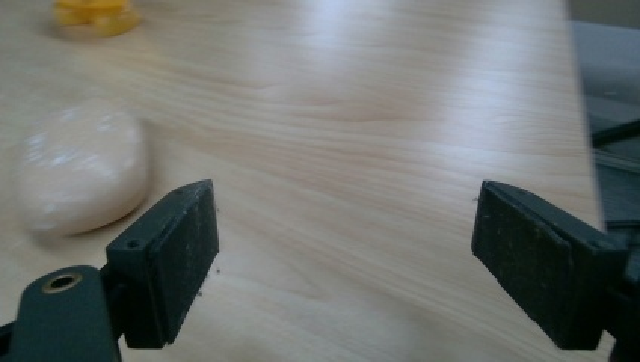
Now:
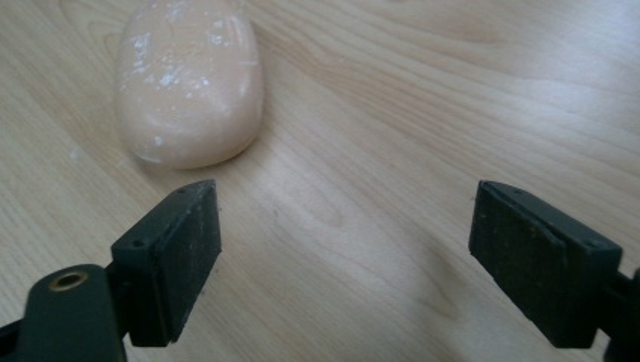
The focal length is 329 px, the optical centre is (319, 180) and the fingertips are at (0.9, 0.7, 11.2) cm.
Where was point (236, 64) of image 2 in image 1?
[120, 142]
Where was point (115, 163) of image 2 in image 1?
[9, 246]
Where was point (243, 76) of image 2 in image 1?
[127, 149]
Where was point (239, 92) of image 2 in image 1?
[123, 161]
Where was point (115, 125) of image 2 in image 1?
[14, 213]
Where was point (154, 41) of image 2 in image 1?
[49, 136]
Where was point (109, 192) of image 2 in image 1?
[3, 270]
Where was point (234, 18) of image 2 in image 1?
[120, 113]
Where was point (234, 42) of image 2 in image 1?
[119, 128]
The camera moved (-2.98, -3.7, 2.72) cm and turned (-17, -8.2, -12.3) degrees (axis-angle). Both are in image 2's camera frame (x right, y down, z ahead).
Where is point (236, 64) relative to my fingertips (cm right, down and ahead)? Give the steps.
Match in image 1: (120, 142)
Lens distortion: small
Without the rotation = (120, 142) rotated by (17, 8.2, 12.3) degrees = (187, 4)
Disparity in y = 4 − 64 = -60 px
Pixels from centre = 4 − 180 = -176 px
Depth = (focal length × move down − pixels from centre × move ahead) ÷ disparity = (329 × (-3.7) − (-176) × 2.72) ÷ (-60) = (-1217.3 − (-478.72)) ÷ (-60) = -738.58 ÷ (-60) = 12.3 cm
Right of the camera = (x − centre x) × depth ÷ focal length = (236 − 319) × 12.3 ÷ 329 = -3.1 cm
Down from the camera = (y − centre y) × depth ÷ focal length = (64 − 180) × 12.3 ÷ 329 = -4.3 cm
Offset = (right, down, depth) − fingertips = (-3.1, -4.3, 12.3) − (0.9, 0.7, 11.2) = (-4.0, -5.0, 1.1) cm
Would closing now pinch that exact spot? no
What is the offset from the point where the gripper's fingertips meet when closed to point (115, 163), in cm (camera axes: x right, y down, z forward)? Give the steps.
Match in image 1: (9, 246)
Lens distortion: small
Without the rotation = (9, 246) rotated by (17, 8.2, 12.3) degrees = (88, 90)
Disparity in y = 90 − 163 = -73 px
Pixels from centre = 90 − 180 = -90 px
Depth = (focal length × move down − pixels from centre × move ahead) ÷ disparity = (329 × (-3.7) − (-90) × 2.72) ÷ (-73) = (-1217.3 − (-244.8)) ÷ (-73) = -972.5 ÷ (-73) = 13.3 cm
Right of the camera = (x − centre x) × depth ÷ focal length = (115 − 319) × 13.3 ÷ 329 = -8.2 cm
Down from the camera = (y − centre y) × depth ÷ focal length = (163 − 180) × 13.3 ÷ 329 = -0.7 cm
Offset = (right, down, depth) − fingertips = (-8.2, -0.7, 13.3) − (0.9, 0.7, 11.2) = (-9.1, -1.4, 2.1) cm
Would closing now pinch that exact spot? no
